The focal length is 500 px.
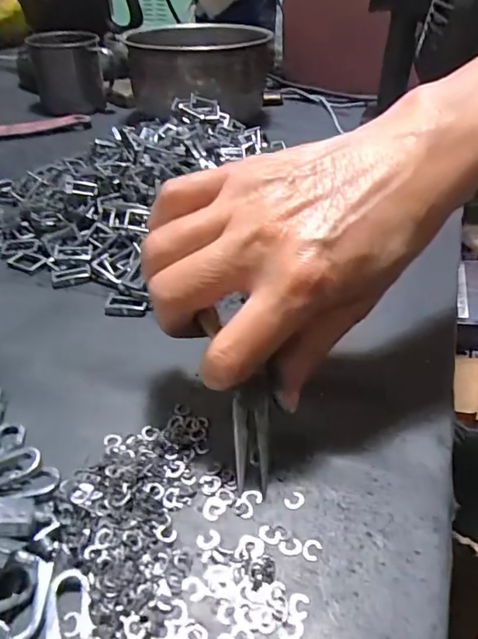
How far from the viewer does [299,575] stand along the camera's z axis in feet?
0.60

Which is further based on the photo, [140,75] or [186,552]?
[140,75]

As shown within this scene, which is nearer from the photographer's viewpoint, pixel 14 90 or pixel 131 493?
pixel 131 493

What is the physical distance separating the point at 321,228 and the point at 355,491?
0.11 m

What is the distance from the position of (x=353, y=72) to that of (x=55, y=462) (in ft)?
1.93

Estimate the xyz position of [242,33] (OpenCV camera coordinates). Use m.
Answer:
(0.004, -0.336, 0.585)

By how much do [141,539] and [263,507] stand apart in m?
0.05

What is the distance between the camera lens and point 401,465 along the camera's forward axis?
0.734ft

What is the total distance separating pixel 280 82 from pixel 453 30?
28.2 centimetres

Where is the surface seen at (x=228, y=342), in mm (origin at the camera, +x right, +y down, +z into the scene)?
(-4, 9, 192)

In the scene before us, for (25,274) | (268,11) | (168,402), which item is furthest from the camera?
(268,11)

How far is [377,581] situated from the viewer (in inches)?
7.25

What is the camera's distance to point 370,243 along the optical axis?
0.626 ft

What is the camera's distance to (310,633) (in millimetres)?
169

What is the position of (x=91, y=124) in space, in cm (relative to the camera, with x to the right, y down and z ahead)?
(-17.3, -22.8, 58.5)

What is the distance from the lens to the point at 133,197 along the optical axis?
0.37m

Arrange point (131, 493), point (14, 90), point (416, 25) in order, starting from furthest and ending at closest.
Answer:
point (14, 90) > point (416, 25) > point (131, 493)

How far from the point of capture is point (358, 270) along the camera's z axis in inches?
7.57

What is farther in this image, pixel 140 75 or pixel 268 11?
pixel 268 11

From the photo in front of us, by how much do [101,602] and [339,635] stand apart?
0.08 m

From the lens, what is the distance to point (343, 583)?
0.18 metres

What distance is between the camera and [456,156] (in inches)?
7.82
